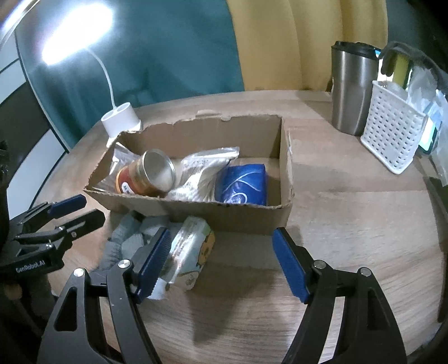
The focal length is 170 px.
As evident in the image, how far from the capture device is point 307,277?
64mm

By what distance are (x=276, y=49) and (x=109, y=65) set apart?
50.1 centimetres

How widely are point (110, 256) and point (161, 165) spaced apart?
0.396 feet

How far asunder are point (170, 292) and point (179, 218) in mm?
82

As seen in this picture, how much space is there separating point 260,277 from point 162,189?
139mm

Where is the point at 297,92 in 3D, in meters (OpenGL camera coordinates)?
(0.201, 0.240, -0.379)

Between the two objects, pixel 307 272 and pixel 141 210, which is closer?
pixel 307 272

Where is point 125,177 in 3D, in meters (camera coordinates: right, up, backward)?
(-0.114, 0.008, -0.187)

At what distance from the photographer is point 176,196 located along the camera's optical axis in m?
0.18

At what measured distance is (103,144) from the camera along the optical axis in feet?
1.32

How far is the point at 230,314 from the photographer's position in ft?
0.42

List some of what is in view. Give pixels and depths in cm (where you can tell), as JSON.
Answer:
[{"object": "torn cardboard box", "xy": [196, 213], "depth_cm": 15.0}, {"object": "blue packet", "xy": [244, 185], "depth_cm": 18.7}, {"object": "white perforated basket", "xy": [392, 131]}, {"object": "plastic-wrapped pack", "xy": [190, 252], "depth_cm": 13.3}, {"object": "steel tumbler", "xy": [353, 87], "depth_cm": 17.6}, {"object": "grey cloth", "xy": [128, 242], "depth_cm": 14.4}]

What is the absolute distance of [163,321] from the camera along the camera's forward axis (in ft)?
0.42

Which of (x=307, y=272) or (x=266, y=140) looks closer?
(x=307, y=272)

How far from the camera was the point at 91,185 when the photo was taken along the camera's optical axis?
19.9cm

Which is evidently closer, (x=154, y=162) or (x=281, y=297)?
(x=281, y=297)

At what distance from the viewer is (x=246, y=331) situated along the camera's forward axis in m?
0.11

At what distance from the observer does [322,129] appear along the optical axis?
26.5 centimetres
